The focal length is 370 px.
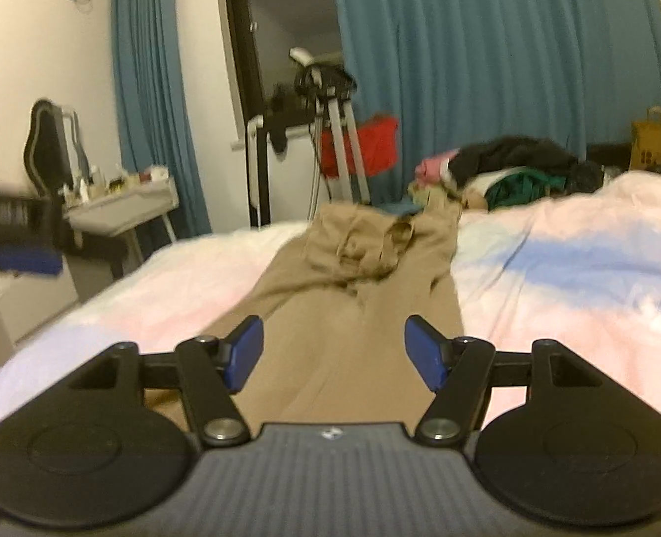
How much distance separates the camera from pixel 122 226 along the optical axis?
1.45 meters

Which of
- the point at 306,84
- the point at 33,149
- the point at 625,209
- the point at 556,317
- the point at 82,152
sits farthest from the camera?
the point at 82,152

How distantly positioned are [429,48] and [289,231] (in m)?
1.27

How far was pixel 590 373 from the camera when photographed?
0.07 metres

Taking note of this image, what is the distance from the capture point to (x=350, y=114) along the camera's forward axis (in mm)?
1277

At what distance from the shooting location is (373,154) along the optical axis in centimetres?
130.8

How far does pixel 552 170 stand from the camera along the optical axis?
3.647 feet

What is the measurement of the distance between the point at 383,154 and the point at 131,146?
150.5cm

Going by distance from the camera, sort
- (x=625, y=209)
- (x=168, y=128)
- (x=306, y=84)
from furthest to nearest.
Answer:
(x=168, y=128) > (x=306, y=84) > (x=625, y=209)

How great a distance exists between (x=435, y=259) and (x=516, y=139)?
0.99 meters

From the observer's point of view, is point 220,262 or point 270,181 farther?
point 270,181

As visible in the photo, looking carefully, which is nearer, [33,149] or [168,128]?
[33,149]

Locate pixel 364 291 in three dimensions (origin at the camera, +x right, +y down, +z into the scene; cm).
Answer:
(4.2, 2.9, 44.7)

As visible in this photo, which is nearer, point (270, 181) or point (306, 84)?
point (306, 84)

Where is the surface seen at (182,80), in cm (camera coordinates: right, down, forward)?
(-84.9, -105.0, 176.2)

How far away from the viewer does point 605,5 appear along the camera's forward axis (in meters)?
1.05

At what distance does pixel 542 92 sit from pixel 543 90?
14mm

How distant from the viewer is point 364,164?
1340 millimetres

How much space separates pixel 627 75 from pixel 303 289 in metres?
1.93

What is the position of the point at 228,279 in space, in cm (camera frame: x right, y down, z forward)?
(-16.0, 1.9, 56.3)

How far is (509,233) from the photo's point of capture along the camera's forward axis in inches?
21.65

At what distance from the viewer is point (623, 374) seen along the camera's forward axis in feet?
0.75

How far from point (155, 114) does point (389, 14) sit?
1351 mm
